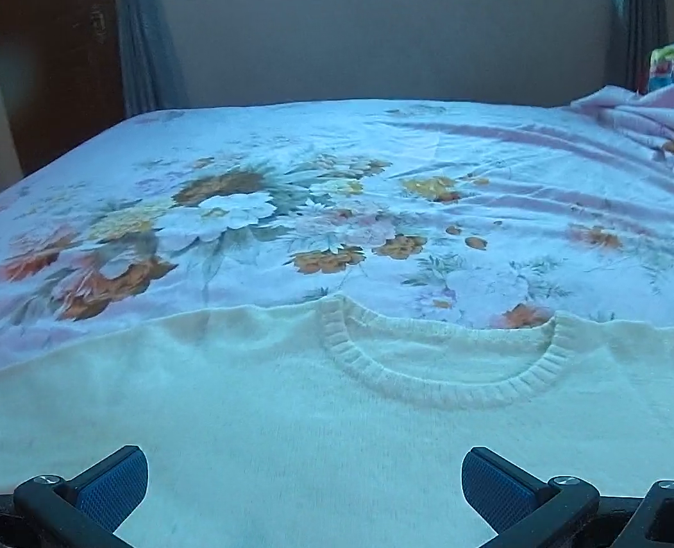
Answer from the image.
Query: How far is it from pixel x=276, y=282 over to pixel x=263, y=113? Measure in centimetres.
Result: Roughly 77.8 centimetres
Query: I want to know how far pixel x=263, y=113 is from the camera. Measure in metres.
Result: Roughly 1.045 metres
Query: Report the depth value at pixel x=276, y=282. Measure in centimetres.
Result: Roughly 37.3 centimetres
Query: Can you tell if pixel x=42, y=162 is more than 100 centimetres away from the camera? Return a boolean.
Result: True
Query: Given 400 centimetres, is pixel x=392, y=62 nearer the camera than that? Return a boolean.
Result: True
